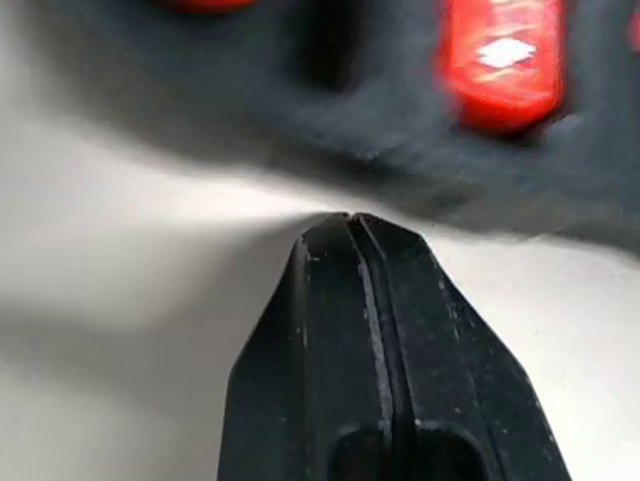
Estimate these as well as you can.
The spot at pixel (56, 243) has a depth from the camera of 0.090m.
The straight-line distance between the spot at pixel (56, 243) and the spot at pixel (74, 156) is 0.013m.
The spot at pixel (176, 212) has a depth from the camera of 0.094m.
